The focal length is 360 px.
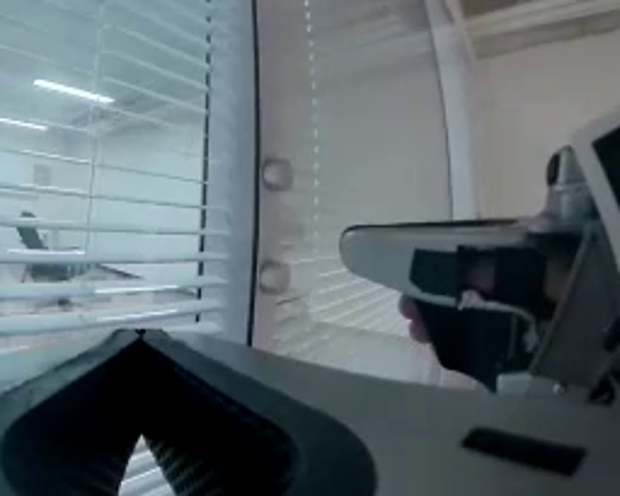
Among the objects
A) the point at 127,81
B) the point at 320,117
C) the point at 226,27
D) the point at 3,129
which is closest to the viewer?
the point at 3,129

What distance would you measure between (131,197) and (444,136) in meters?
1.201

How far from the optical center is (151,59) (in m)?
0.227

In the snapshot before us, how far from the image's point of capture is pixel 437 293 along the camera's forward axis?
176 millimetres

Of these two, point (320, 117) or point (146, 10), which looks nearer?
point (146, 10)

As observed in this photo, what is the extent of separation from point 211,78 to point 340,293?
33.5 centimetres

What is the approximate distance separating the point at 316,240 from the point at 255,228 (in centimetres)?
12.5

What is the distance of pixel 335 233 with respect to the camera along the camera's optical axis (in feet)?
1.652

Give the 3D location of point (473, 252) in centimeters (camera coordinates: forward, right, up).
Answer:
(16.5, 6.8, -0.3)

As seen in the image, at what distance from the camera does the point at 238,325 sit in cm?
33.1

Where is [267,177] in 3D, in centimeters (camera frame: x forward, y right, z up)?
(35.2, -3.8, 6.6)

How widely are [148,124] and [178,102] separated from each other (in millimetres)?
35

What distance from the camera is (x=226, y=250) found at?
1.025 feet

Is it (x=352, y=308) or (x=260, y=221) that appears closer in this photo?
(x=260, y=221)

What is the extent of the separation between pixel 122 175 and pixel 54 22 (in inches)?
4.46

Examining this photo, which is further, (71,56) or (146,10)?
(146,10)

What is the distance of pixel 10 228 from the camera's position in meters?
0.155

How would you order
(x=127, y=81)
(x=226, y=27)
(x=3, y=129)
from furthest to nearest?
(x=226, y=27) > (x=127, y=81) > (x=3, y=129)

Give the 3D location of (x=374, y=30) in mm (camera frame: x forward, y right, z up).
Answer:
(693, 157, 418)

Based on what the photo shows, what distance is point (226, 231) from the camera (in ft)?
1.018

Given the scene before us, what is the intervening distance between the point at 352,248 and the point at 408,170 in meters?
0.658

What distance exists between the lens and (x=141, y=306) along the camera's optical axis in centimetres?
24.1

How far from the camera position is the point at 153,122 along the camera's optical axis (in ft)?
0.767
